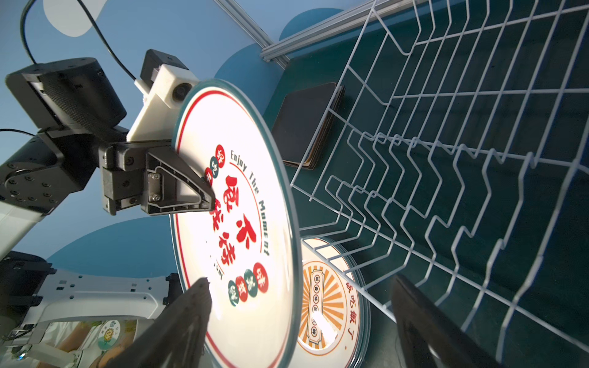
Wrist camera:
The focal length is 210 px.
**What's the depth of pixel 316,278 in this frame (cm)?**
Around 36.4 centimetres

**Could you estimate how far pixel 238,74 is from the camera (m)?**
Around 0.785 metres

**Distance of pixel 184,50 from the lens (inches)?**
Around 26.4 inches

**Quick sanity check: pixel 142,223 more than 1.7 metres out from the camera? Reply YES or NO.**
NO

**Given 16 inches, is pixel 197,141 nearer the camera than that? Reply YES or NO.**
YES

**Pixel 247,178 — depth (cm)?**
Around 14.0 centimetres

